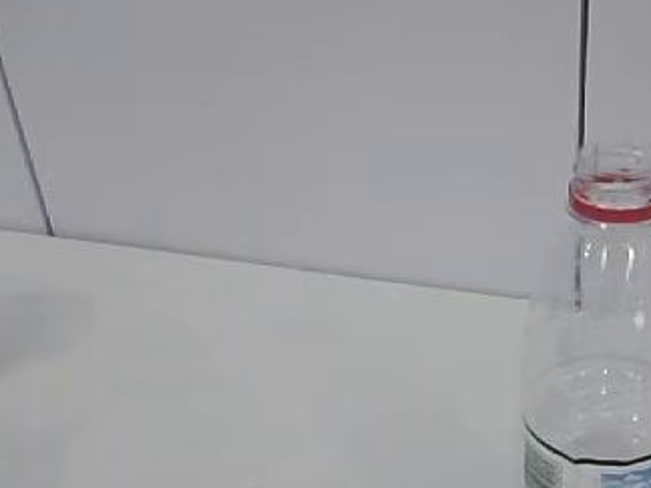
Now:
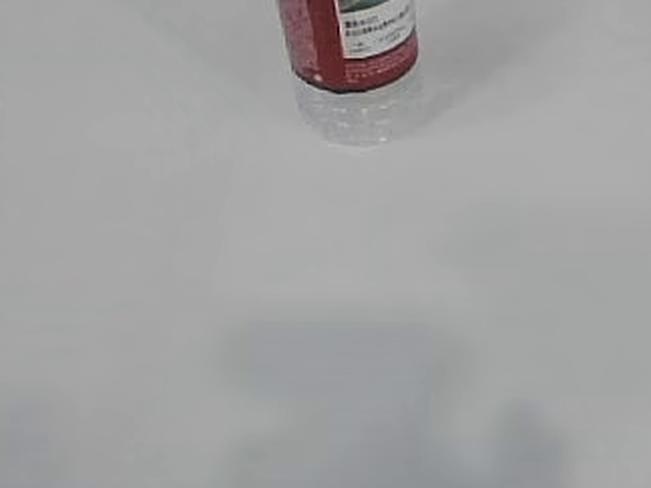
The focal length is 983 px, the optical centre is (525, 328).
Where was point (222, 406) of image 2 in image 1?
out of view
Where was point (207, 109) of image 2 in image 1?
out of view
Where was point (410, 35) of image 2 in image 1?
out of view
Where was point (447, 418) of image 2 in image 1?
out of view
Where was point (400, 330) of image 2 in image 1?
out of view
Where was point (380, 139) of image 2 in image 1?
out of view
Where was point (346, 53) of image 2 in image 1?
out of view
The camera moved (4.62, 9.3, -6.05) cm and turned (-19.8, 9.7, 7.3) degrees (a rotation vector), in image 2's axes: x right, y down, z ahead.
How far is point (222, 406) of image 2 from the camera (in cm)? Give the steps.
In image 1: out of view, so can't triangulate
Depth ≈ 39.2 cm
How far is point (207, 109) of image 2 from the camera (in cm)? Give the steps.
In image 1: out of view, so can't triangulate
Depth ≈ 50.3 cm
